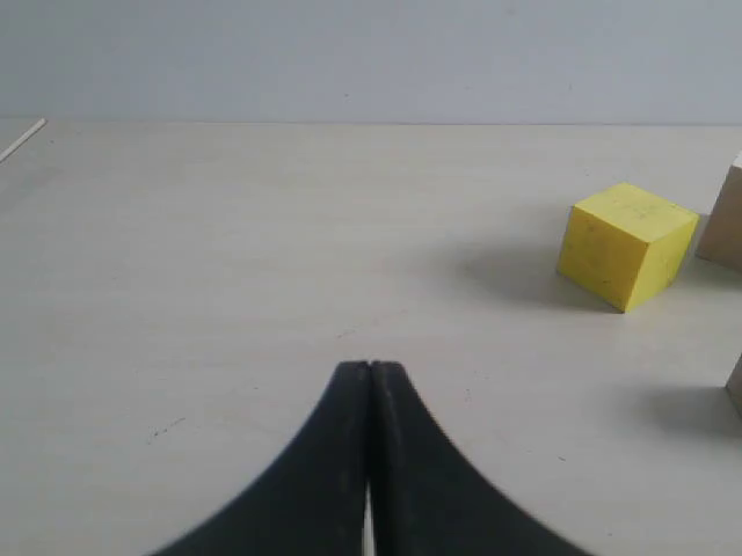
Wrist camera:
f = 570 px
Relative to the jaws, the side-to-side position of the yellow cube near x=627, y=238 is 16.7 cm right.
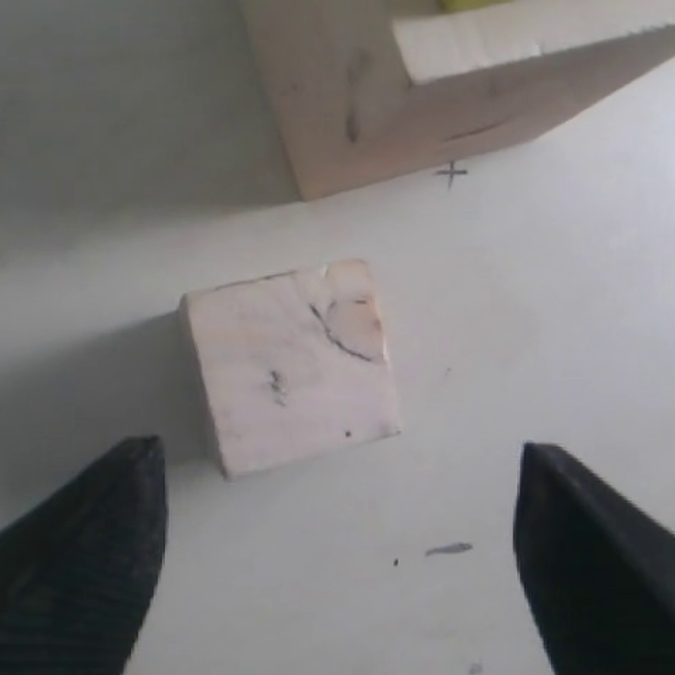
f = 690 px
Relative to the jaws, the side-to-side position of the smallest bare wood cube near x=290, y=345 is 1.2 cm left.
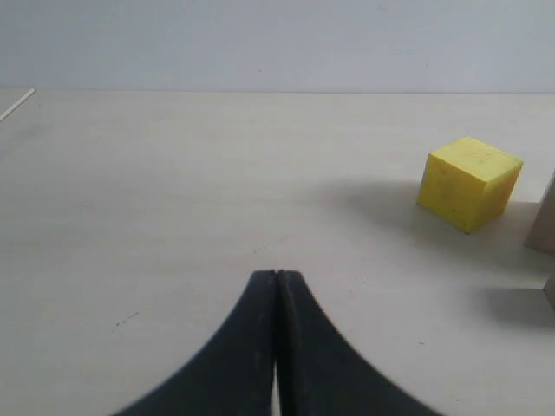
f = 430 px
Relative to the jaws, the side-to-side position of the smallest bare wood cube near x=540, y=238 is 24.0 cm right.
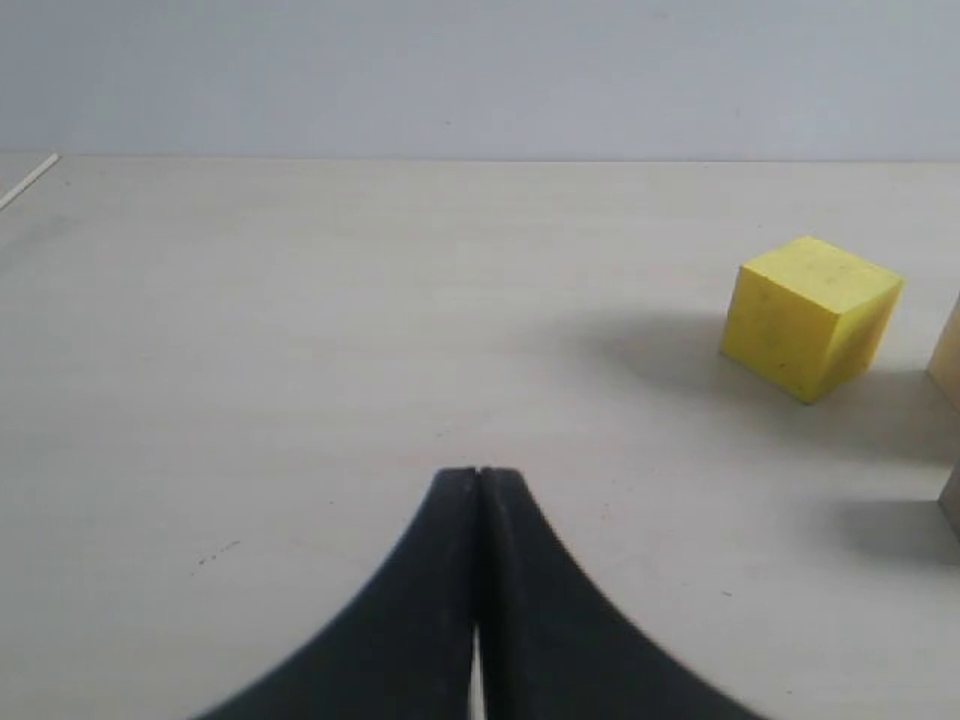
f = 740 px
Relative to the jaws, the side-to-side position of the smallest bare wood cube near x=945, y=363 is 25.5 cm right.
